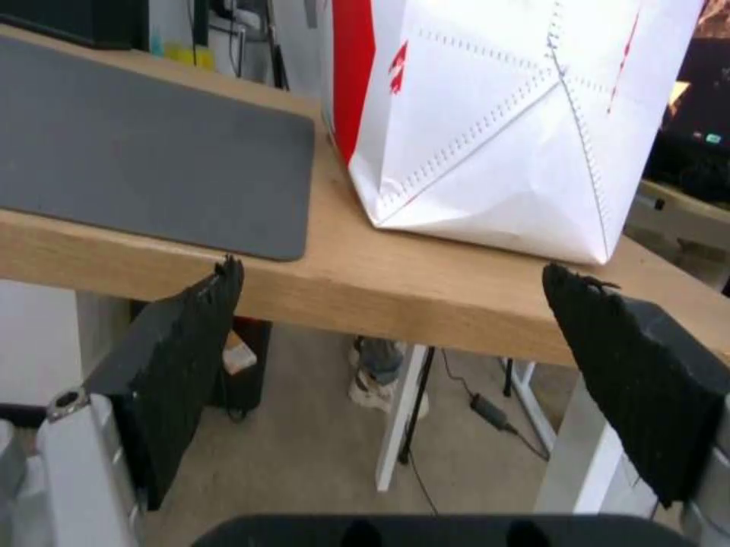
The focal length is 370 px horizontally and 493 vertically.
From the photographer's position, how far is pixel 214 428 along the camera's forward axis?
1056 mm

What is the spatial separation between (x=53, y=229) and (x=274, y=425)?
40.63 inches

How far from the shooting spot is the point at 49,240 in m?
0.167

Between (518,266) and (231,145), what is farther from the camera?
(231,145)

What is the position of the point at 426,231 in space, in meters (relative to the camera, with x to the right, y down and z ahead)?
(0.042, -0.020, 0.250)

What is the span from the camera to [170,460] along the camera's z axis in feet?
0.265

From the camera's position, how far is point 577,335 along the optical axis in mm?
109

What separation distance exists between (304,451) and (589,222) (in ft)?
3.228

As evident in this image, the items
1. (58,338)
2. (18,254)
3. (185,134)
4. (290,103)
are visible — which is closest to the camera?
(18,254)

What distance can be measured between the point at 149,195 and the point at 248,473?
91.2 cm

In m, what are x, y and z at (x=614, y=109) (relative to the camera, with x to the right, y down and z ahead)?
(0.166, -0.081, 0.243)

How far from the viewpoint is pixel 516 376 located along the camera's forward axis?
1.595 metres

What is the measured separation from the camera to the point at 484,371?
161.5cm

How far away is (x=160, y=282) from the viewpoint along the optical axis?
175mm

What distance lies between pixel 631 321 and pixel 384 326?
113mm

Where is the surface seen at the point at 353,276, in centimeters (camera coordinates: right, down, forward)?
(-0.6, 0.2, 18.7)

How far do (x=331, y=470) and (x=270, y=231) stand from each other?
3.170ft

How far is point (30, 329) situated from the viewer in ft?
2.916

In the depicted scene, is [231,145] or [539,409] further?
[539,409]

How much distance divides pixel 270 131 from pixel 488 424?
4.072 feet

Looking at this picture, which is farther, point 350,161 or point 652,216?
point 652,216

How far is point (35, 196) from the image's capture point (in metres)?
0.181

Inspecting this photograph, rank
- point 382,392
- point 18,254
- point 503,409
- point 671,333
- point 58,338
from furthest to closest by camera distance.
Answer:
point 503,409
point 382,392
point 58,338
point 18,254
point 671,333
